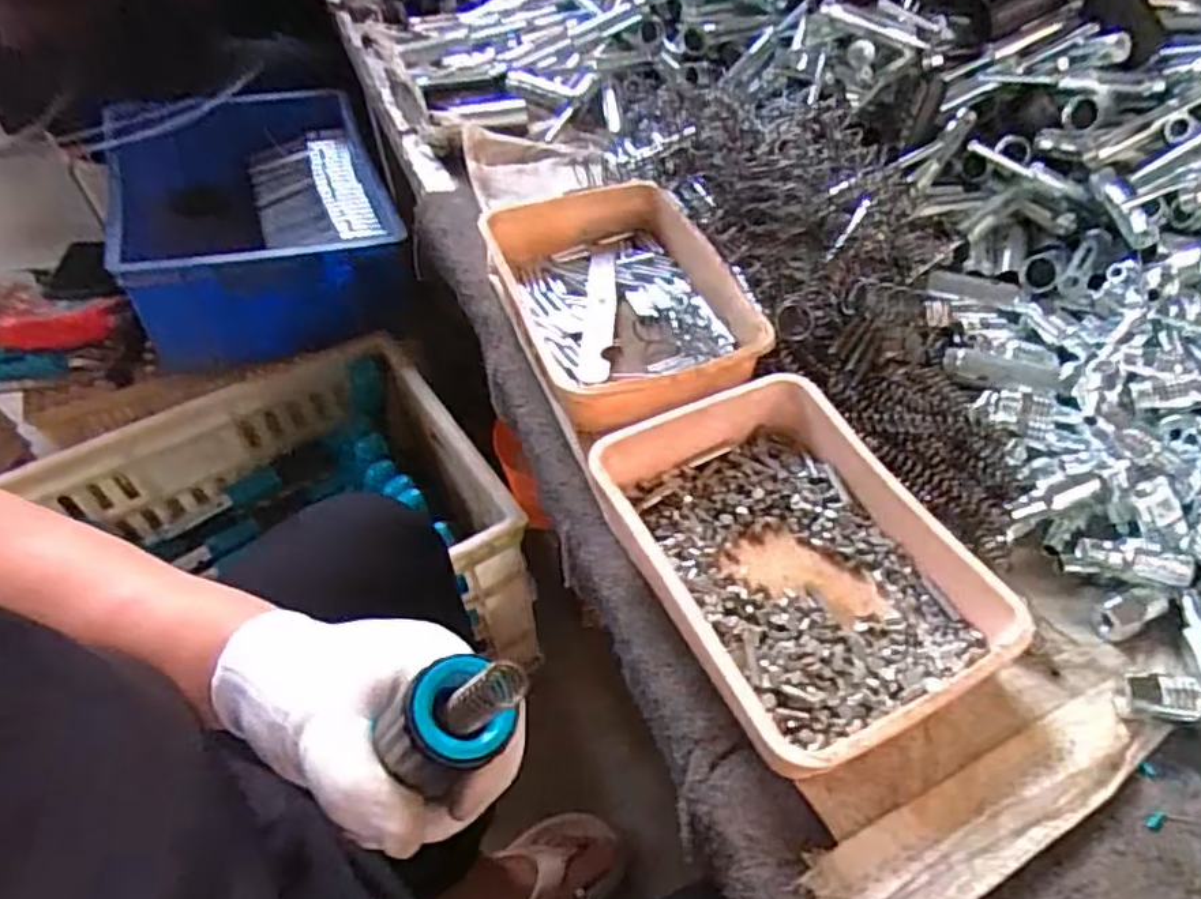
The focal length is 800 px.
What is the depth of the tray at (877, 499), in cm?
40.3
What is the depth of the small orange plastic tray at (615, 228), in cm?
53.0
